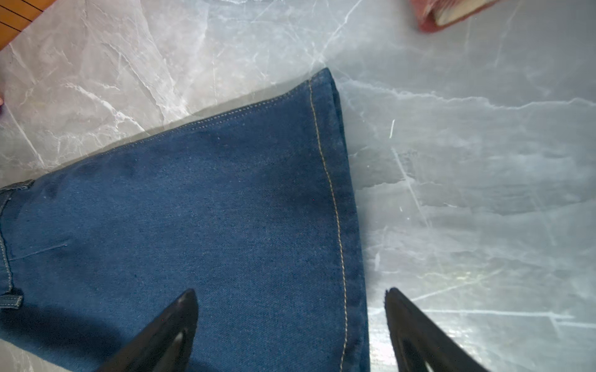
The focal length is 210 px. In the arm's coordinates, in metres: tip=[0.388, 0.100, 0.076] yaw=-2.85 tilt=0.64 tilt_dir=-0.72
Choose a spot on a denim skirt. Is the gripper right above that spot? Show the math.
Denim skirt: pixel (216, 207)
Spot straight below the gripper: (317, 261)
Offset right in the picture ~ -0.084 m
Offset up in the picture ~ 0.034 m
Picture right, in the arm's axes = (cos(yaw), sin(yaw)) = (cos(-2.85), sin(-2.85)) = (-0.958, -0.287)
Picture up, in the arm's axes = (-sin(yaw), cos(yaw)) = (0.287, -0.958)
Move = offset right * picture right + offset up * picture up = -0.084 * (-0.958, -0.287) + 0.034 * (0.287, -0.958) = (0.090, -0.008) m
Goal = tip + move = (0.388, 0.100) + (0.090, -0.008) = (0.478, 0.092) m
Distance to move = sqrt(0.090**2 + (-0.008)**2) = 0.090 m
Lined up (within 0.02 m)? 0.090 >= 0.02, so no
